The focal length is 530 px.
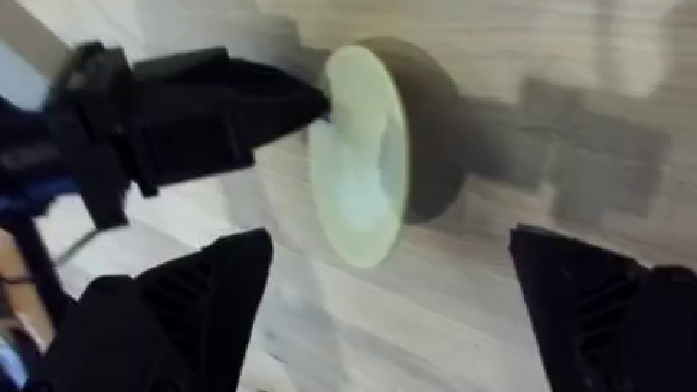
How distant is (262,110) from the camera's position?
0.267m

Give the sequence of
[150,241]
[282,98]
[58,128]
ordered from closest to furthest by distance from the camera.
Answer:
[58,128]
[282,98]
[150,241]

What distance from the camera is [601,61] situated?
0.674 feet

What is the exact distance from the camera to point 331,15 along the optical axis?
0.935ft

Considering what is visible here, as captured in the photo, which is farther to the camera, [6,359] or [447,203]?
[6,359]

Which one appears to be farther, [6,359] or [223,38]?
[6,359]

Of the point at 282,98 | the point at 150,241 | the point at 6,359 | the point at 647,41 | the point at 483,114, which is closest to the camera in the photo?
the point at 647,41

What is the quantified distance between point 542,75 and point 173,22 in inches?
10.48

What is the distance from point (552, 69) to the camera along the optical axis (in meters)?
0.220

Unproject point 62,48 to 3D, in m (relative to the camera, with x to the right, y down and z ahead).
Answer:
(-0.143, -0.074, 0.276)

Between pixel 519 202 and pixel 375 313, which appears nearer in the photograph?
pixel 519 202

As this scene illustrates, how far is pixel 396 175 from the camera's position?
0.826 ft

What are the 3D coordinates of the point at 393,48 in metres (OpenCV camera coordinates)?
(0.023, -0.075, 0.268)

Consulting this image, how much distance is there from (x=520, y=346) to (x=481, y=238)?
0.070m

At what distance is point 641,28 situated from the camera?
0.627 ft

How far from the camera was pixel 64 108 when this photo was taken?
22.6 centimetres

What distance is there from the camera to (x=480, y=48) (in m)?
0.237

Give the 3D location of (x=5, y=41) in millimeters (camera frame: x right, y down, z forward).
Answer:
(-142, -64, 229)

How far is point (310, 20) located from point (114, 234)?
1.397 ft

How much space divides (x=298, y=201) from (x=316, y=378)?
0.182 m

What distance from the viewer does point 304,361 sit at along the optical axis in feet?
1.519

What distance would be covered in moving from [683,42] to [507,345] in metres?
0.187

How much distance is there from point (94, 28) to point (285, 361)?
1.077ft
